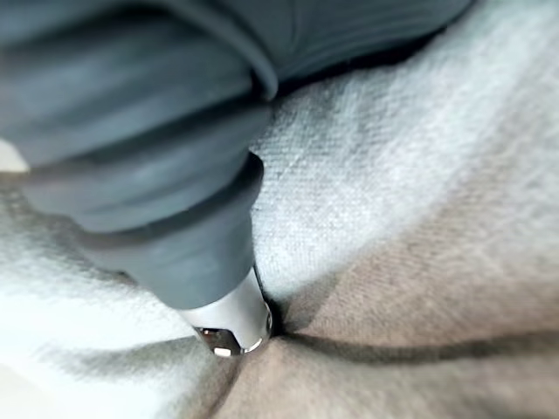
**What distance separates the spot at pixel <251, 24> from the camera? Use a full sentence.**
The spot at pixel <251, 24> has a depth from the camera of 5.2 cm.

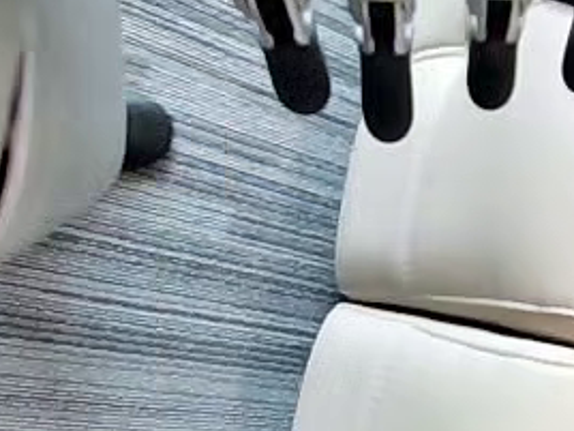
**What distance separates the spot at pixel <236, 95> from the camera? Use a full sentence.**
The spot at pixel <236, 95> has a depth from the camera of 65.2 cm.

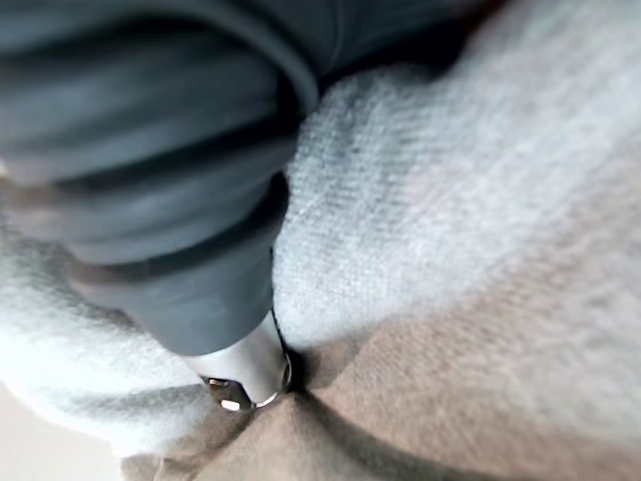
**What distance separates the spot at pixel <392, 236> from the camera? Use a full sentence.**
The spot at pixel <392, 236> has a depth from the camera of 5.6 cm.

